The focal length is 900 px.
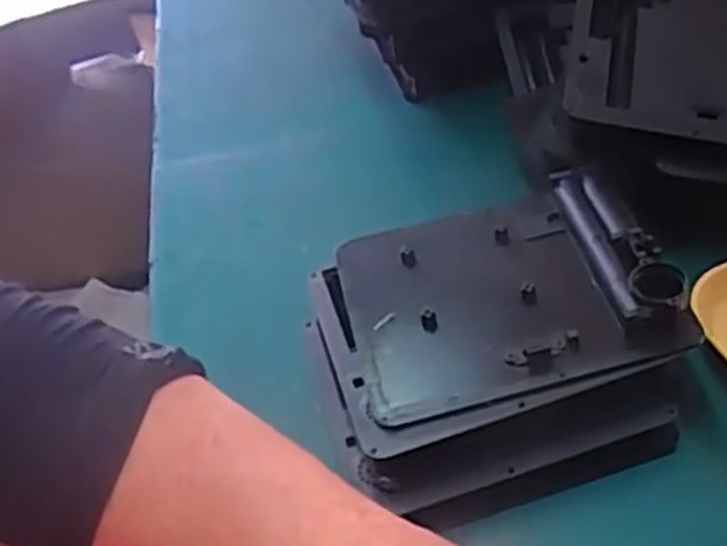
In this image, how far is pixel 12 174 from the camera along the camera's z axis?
3.388ft

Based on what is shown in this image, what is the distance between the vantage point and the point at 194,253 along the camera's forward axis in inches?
19.31

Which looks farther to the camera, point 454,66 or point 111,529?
point 454,66

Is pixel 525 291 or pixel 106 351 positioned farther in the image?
pixel 525 291

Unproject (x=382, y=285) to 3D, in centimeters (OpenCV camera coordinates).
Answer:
(0.9, 0.6, 39.5)

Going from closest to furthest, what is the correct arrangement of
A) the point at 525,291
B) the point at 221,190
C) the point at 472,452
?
the point at 472,452 → the point at 525,291 → the point at 221,190

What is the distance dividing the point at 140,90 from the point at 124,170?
0.118 meters

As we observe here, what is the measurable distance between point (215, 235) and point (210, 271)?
21 millimetres

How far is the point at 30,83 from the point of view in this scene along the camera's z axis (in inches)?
37.47

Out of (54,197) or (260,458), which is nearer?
(260,458)

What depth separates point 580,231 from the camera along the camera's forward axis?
38.8 cm

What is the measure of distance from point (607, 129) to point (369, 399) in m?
0.166

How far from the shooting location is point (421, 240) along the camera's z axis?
0.407 meters

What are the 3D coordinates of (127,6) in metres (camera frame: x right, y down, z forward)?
(-0.223, -0.256, 0.922)

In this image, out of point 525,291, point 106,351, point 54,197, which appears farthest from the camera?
point 54,197

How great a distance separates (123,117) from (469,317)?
64.6cm

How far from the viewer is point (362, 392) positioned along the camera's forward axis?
0.355 metres

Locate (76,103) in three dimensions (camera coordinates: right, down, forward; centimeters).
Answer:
(-27.7, -16.5, 94.4)

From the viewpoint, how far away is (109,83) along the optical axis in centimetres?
90.2

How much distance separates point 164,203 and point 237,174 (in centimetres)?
4.2

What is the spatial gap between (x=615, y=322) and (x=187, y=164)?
272 mm

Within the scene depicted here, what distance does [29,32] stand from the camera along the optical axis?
3.104 feet

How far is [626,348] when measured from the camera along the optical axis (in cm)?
34.2
